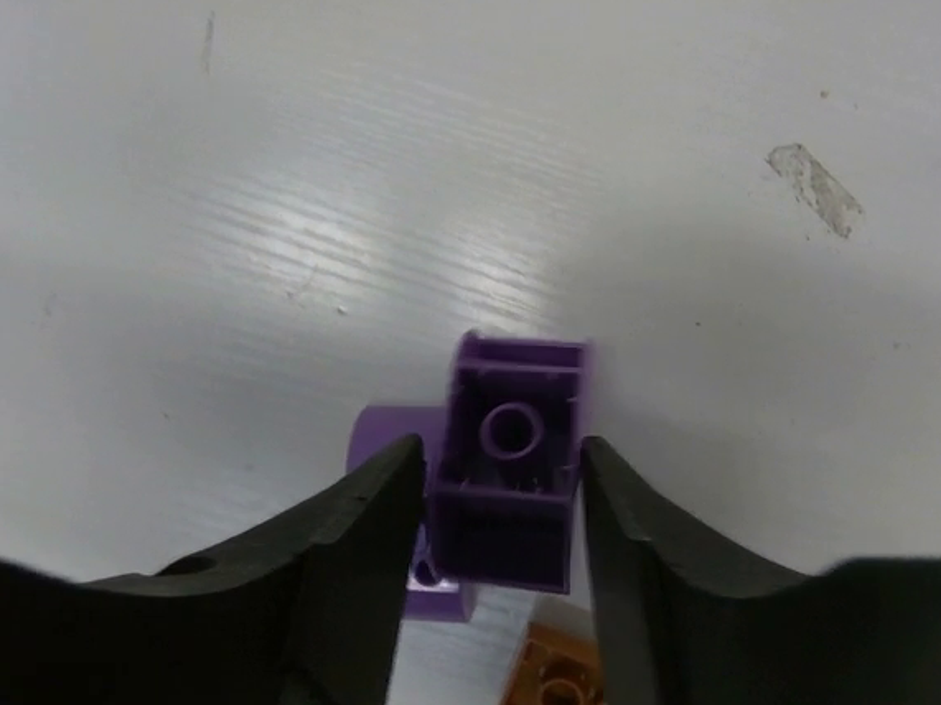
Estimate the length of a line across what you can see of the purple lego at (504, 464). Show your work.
Actual span ≈ 5.7 cm
Opposite edges: (493, 584), (516, 338)
Span in pixels = √((516 − 493)² + (584 − 338)²) = 247 px
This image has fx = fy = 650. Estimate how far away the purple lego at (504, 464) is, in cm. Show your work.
Distance from the camera = focal length × actual span ÷ span in pixels = 650 × 5.7 ÷ 247 = 15.0 cm
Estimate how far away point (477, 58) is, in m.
0.176
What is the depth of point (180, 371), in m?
0.191
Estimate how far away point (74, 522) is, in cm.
19.9
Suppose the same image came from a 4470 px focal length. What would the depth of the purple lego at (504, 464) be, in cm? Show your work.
Distance from the camera = focal length × actual span ÷ span in pixels = 4470 × 5.7 ÷ 247 = 103.2 cm
